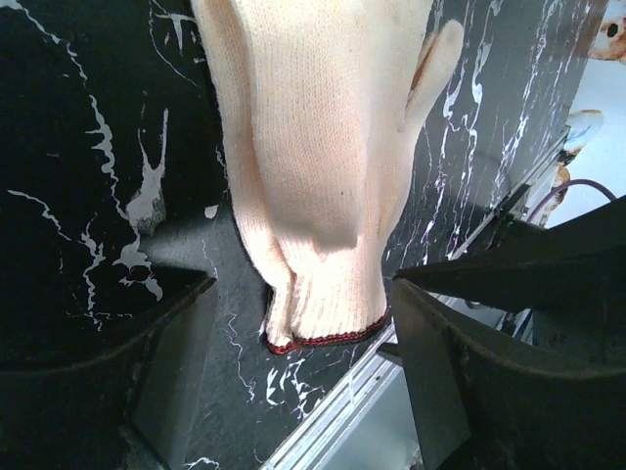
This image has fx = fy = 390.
> Determine if the cream glove at (222, 38) is positioned left of the end effector.
[A] No
[B] Yes
[B] Yes
> how far do I still have to push forward to be even with the cream glove at (222, 38)
[A] 20 millimetres
[B] 46 millimetres
[C] 13 millimetres
[D] 30 millimetres
[D] 30 millimetres
